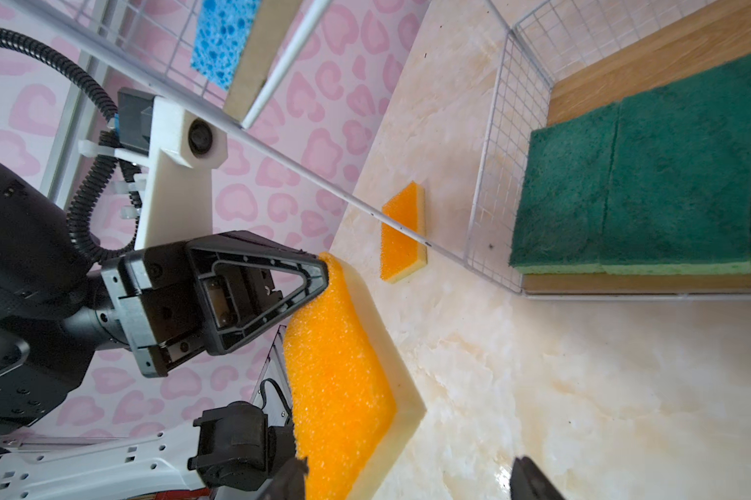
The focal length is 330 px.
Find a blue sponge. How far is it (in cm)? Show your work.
Pixel: (226, 34)
Edges: (197, 25), (246, 41)
Apparent size = √((246 - 197)² + (41 - 25)²) = 52 px
Real size ≈ 1.7 cm
Distance from the camera = focal length × real size / apparent size = 330 × 1.7 / 52 = 10.8 cm
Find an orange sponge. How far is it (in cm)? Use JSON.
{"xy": [403, 257], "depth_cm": 42.0}
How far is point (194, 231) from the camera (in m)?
0.210
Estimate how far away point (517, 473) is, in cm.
8.7
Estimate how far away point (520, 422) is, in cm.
26.3
